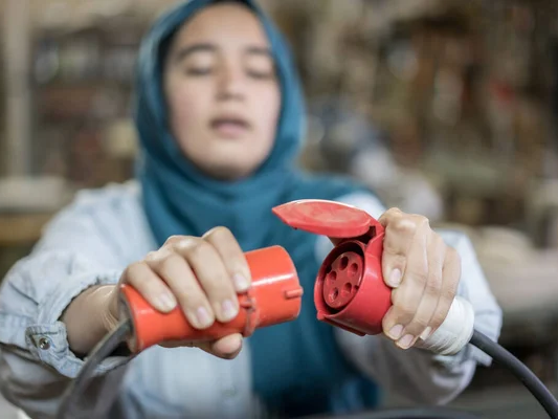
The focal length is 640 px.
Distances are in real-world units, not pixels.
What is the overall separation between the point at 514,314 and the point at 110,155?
156 cm

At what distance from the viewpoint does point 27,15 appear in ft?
7.68

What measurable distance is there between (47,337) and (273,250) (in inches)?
7.0

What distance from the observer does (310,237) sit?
2.30 ft

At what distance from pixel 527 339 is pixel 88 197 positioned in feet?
2.17

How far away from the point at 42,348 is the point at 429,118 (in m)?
1.58

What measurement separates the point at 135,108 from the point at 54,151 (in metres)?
1.65

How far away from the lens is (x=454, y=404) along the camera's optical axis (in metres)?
0.61

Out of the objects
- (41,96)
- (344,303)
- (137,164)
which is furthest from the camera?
(41,96)

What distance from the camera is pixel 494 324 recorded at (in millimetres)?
469

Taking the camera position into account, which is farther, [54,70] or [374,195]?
[54,70]

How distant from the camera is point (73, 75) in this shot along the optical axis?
2.44m

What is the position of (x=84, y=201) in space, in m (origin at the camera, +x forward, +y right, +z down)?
(0.77, -0.23, -0.01)

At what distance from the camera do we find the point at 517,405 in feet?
2.72

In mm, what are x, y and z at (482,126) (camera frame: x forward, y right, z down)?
(1602, 508, -208)

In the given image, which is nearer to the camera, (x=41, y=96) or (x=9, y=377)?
(x=9, y=377)

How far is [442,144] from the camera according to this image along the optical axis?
180 cm

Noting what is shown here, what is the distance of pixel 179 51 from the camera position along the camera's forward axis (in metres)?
0.72

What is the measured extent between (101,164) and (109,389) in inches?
70.1

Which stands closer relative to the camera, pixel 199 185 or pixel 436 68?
pixel 199 185

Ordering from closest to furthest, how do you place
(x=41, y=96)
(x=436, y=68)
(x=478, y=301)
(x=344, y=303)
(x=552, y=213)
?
(x=344, y=303), (x=478, y=301), (x=552, y=213), (x=436, y=68), (x=41, y=96)

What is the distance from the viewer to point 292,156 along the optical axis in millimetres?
816

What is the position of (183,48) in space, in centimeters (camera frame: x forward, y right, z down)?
(72, -11, -18)
